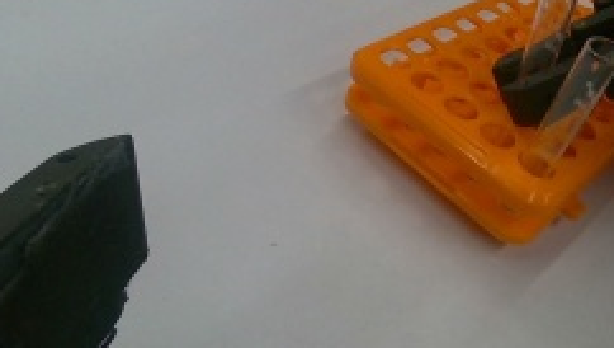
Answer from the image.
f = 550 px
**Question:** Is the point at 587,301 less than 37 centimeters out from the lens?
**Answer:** Yes.

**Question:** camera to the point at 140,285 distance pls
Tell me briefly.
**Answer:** The scene depth at the point at 140,285 is 23 centimeters.

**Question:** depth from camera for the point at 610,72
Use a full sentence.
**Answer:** The distance from the camera to the point at 610,72 is 20 centimeters.

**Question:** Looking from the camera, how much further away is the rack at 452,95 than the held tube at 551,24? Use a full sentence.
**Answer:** Depth-wise, the rack at 452,95 exceeds the held tube at 551,24 by 4 centimeters.

